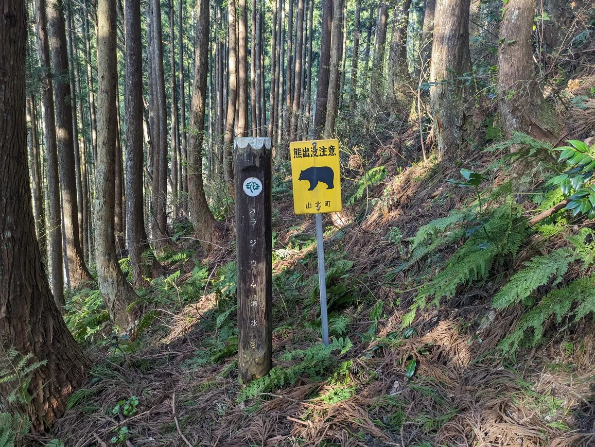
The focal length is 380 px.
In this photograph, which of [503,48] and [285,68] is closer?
[503,48]

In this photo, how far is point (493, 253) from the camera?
9.86 ft

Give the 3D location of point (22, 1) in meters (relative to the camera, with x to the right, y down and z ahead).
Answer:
(-2.33, -1.88, 3.19)

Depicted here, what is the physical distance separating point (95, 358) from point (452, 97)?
232 inches

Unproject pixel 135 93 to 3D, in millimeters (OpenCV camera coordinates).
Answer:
(-3202, -2552, 7414)

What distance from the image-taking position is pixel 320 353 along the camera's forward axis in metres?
3.37

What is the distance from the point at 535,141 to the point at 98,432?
4.36 meters

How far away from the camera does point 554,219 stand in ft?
10.3

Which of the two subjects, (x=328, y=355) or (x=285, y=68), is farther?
(x=285, y=68)

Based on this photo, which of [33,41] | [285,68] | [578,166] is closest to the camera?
[578,166]

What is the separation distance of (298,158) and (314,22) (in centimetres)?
3631

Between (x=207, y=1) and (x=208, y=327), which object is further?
(x=207, y=1)

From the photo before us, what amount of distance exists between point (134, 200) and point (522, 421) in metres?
7.56

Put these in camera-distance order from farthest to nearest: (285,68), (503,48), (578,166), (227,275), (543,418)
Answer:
1. (285,68)
2. (227,275)
3. (503,48)
4. (578,166)
5. (543,418)

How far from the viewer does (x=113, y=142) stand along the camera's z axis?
611 centimetres

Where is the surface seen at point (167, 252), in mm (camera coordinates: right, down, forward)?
(-3245, 723, 9352)

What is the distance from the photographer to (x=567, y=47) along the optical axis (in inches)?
226

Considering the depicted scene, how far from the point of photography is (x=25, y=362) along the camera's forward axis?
321 centimetres

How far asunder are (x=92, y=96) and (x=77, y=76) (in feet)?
5.89

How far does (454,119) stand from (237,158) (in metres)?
4.02

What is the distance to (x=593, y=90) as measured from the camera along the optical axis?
4758 mm

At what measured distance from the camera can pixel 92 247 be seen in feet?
54.9

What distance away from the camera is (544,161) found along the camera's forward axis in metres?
3.26
